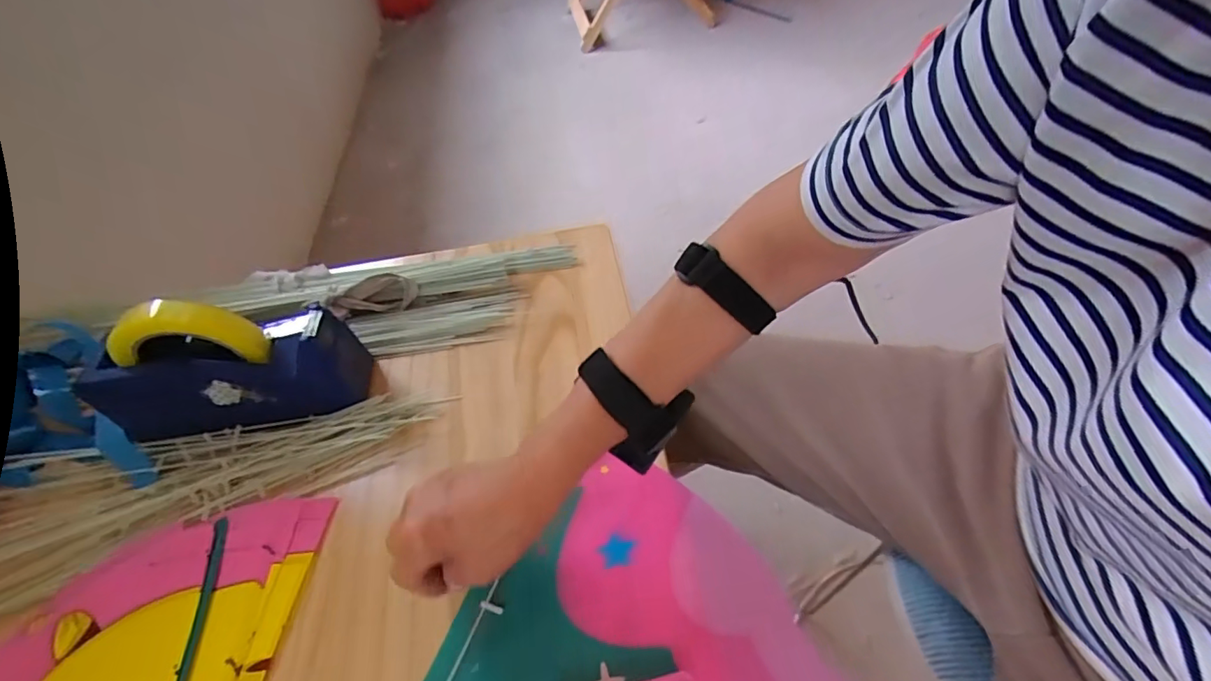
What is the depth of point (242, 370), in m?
0.425
